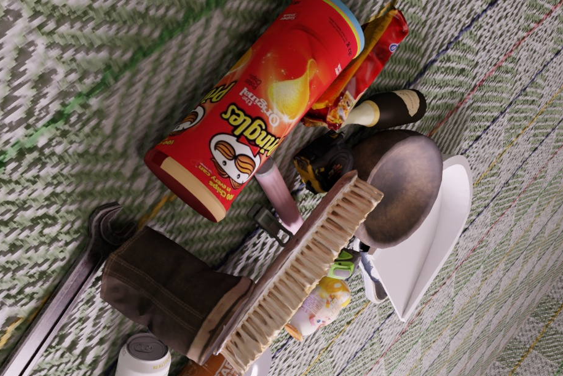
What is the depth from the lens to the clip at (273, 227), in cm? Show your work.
Edges: (252, 206), (288, 241)
Actual span across the line of sight ≈ 6.0 cm
Apparent span = √((288 - 252)² + (241 - 206)²) = 50 px
Focal length ≈ 560 px
Distance from the camera = focal length · actual span / apparent span = 560 · 6.0 / 50 = 67.2 cm
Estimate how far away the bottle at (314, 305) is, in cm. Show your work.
Edges: (343, 280), (296, 339)
Actual span across the line of sight ≈ 11.2 cm
Apparent span = √((343 - 296)² + (339 - 280)²) = 75 px
Distance from the camera = focal length · actual span / apparent span = 560 · 11.2 / 75 = 83.6 cm
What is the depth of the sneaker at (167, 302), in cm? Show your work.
Edges: (111, 253), (222, 330)
Actual span across the line of sight ≈ 13.7 cm
Apparent span = √((222 - 111)² + (330 - 253)²) = 135 px
Distance from the camera = focal length · actual span / apparent span = 560 · 13.7 / 135 = 56.8 cm
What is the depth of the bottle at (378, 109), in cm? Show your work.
Edges: (344, 118), (427, 104)
Actual span across the line of sight ≈ 10.4 cm
Apparent span = √((427 - 344)² + (118 - 104)²) = 84 px
Distance from the camera = focal length · actual span / apparent span = 560 · 10.4 / 84 = 69.3 cm
